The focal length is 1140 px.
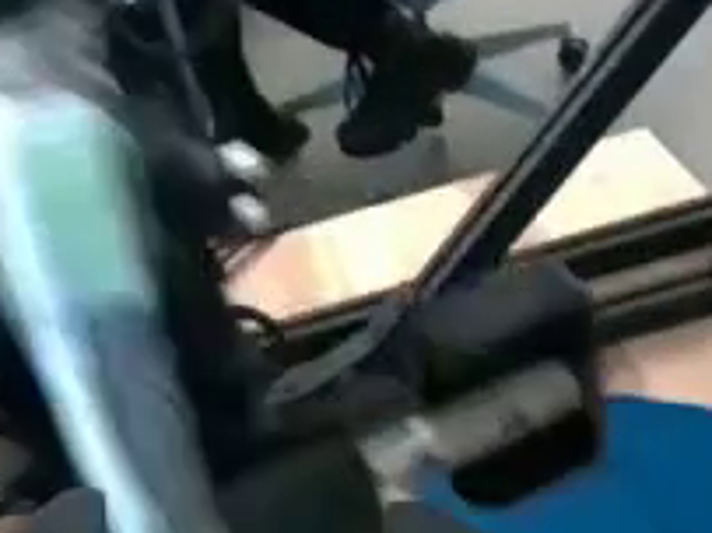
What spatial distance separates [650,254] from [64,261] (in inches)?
20.99

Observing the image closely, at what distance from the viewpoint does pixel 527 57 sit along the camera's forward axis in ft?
8.48

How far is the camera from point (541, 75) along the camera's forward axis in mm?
2496

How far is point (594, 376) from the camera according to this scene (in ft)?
0.78

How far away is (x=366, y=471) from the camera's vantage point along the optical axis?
222 mm

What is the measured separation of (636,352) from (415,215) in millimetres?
188

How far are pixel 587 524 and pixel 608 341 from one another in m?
0.13

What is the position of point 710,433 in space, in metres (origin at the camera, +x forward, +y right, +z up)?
(0.568, 0.164, -0.080)

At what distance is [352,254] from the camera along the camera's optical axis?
73.5cm

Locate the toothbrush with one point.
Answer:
(92, 327)

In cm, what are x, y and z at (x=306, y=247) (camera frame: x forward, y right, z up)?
(75.3, -3.5, 1.2)

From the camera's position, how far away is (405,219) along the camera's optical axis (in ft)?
2.48

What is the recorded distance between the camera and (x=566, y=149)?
556 mm

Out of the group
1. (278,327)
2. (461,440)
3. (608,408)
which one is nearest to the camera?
(461,440)

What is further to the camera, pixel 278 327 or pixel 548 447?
pixel 278 327

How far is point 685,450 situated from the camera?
561 mm

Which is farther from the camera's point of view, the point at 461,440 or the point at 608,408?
the point at 608,408

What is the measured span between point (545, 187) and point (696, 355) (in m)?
0.13
